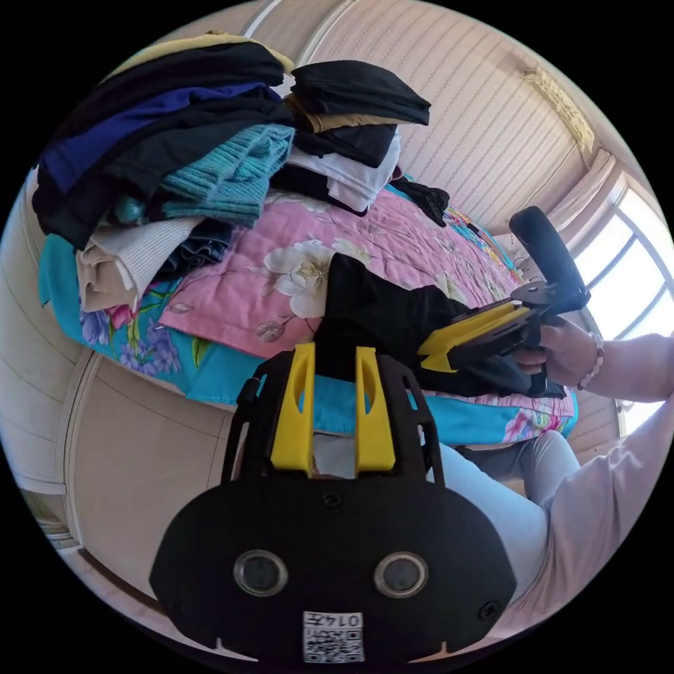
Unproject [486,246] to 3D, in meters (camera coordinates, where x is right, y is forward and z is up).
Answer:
(1.115, 1.137, 0.741)

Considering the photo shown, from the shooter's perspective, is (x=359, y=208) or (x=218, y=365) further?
(x=359, y=208)

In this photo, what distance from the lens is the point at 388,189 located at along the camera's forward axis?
78.1cm

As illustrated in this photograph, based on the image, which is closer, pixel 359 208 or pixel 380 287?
pixel 380 287

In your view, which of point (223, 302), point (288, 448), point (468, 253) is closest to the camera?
point (288, 448)

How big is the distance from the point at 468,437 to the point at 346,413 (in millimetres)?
297

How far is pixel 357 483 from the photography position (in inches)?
1.96

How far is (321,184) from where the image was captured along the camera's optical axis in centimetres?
34.9

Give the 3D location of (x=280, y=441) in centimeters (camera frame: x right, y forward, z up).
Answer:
(-2.2, 6.7, -3.6)

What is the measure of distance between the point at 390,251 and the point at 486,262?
0.802 m

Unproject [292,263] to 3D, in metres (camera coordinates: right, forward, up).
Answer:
(-0.064, 0.254, 0.111)

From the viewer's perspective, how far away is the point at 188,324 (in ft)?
0.614

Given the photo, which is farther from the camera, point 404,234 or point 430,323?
point 404,234

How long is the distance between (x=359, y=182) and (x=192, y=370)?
0.451 metres

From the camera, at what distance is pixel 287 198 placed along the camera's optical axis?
347mm

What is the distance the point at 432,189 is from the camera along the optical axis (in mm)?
903

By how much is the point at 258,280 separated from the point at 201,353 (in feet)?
0.373

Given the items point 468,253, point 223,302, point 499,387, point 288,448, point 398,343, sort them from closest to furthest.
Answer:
point 288,448 → point 223,302 → point 398,343 → point 499,387 → point 468,253

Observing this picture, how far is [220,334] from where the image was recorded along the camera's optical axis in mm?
196

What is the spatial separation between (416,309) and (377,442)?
0.858ft

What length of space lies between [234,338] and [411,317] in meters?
0.237

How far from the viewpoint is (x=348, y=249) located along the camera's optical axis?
0.316 meters

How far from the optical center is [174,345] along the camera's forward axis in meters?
0.191
